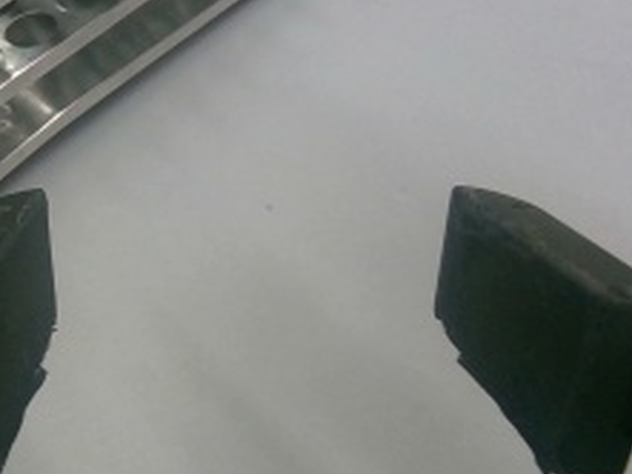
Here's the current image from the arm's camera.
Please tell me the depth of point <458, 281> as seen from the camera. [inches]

4.0 in

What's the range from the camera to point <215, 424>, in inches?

6.8 in

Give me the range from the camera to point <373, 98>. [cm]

24.4 cm

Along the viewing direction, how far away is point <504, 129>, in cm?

23.7 cm

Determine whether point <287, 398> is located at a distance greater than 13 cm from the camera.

yes

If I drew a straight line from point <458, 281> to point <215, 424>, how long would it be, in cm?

9.7 cm

